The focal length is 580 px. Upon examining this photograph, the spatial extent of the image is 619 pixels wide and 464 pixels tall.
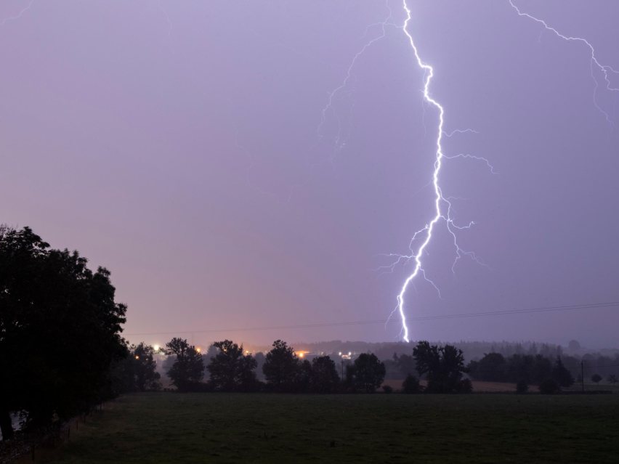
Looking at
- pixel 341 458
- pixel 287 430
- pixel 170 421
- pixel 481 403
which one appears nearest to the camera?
pixel 341 458

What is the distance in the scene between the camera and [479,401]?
7549cm

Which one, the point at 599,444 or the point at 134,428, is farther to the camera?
the point at 134,428

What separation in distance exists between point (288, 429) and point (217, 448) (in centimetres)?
1015

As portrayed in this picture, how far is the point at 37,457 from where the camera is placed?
25.2 meters

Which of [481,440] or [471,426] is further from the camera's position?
[471,426]

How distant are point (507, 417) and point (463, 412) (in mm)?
7445

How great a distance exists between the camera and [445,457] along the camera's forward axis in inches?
1014

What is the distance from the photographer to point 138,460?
25.9 metres

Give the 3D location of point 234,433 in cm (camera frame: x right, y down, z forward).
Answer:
(-484, 1300, 3708)

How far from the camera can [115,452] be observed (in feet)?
93.6

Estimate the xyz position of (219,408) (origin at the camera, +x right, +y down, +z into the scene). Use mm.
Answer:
(-10160, 19996, 65220)

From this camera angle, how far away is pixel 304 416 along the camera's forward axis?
5118cm

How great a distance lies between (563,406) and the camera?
60597 millimetres

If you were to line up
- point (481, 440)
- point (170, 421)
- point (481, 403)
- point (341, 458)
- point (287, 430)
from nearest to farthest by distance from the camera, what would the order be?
point (341, 458)
point (481, 440)
point (287, 430)
point (170, 421)
point (481, 403)

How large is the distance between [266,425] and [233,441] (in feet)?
33.1

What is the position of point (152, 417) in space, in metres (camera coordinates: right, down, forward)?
(-14.33, 17.03, 52.71)

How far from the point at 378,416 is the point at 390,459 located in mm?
26029

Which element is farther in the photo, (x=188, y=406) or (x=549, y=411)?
(x=188, y=406)

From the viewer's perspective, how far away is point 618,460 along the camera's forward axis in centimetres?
2494

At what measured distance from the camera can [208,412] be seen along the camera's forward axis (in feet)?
190

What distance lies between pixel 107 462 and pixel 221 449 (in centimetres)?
610

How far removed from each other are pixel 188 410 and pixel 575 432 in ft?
132
